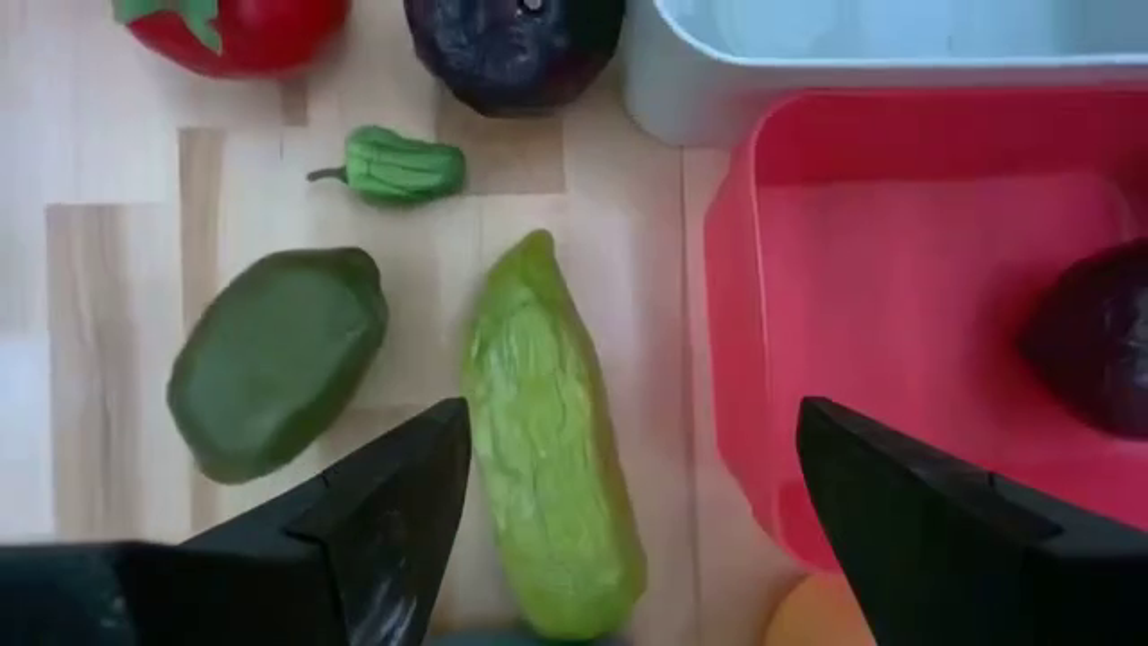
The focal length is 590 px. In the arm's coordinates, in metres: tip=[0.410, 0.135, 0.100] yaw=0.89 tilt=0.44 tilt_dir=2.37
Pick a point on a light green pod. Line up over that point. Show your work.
Light green pod: pixel (547, 440)
Spot straight below the gripper: (608, 406)
Gap right in the image ~ -0.019 m
Gap up in the image ~ -0.009 m
Image right, in the arm's axes = (cos(yaw), sin(yaw)) = (cos(0.89), sin(0.89)) = (0.629, 0.777)
Image up, in the arm's axes = (-sin(yaw), cos(yaw)) = (-0.777, 0.629)
Move = gap right * image right + gap up * image up = -0.019 * (0.629, 0.777) + (-0.009) * (-0.777, 0.629) = (-0.005, -0.020) m
New position = tip + move = (0.410, 0.135) + (-0.005, -0.020) = (0.405, 0.115) m
Distance to move = sqrt((-0.005)**2 + (-0.020)**2) = 0.021 m
Lined up to begin with (within 0.02 m)? 0.021 >= 0.02, so no
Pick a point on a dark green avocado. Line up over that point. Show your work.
Dark green avocado: pixel (278, 361)
Spot straight below the gripper: (608, 406)
Gap right in the image ~ -0.092 m
Gap up in the image ~ 0.013 m
Image right, in the arm's axes = (cos(yaw), sin(yaw)) = (cos(0.89), sin(0.89)) = (0.629, 0.777)
Image up, in the arm's axes = (-sin(yaw), cos(yaw)) = (-0.777, 0.629)
Move = gap right * image right + gap up * image up = -0.092 * (0.629, 0.777) + 0.013 * (-0.777, 0.629) = (-0.068, -0.063) m
New position = tip + move = (0.410, 0.135) + (-0.068, -0.063) = (0.342, 0.072) m
Distance to move = sqrt((-0.068)**2 + (-0.063)**2) = 0.093 m
Lined up to begin with (within 0.02 m)? 0.093 >= 0.02, so no
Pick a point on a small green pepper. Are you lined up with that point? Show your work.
Small green pepper: pixel (399, 164)
Spot straight below the gripper: (608, 406)
Gap right in the image ~ -0.067 m
Gap up in the image ~ 0.077 m
Image right, in the arm's axes = (cos(yaw), sin(yaw)) = (cos(0.89), sin(0.89)) = (0.629, 0.777)
Image up, in the arm's axes = (-sin(yaw), cos(yaw)) = (-0.777, 0.629)
Move = gap right * image right + gap up * image up = -0.067 * (0.629, 0.777) + 0.077 * (-0.777, 0.629) = (-0.102, -0.004) m
New position = tip + move = (0.410, 0.135) + (-0.102, -0.004) = (0.308, 0.131) m
Distance to move = sqrt((-0.102)**2 + (-0.004)**2) = 0.102 m
Lined up (within 0.02 m)? 0.102 >= 0.02, so no
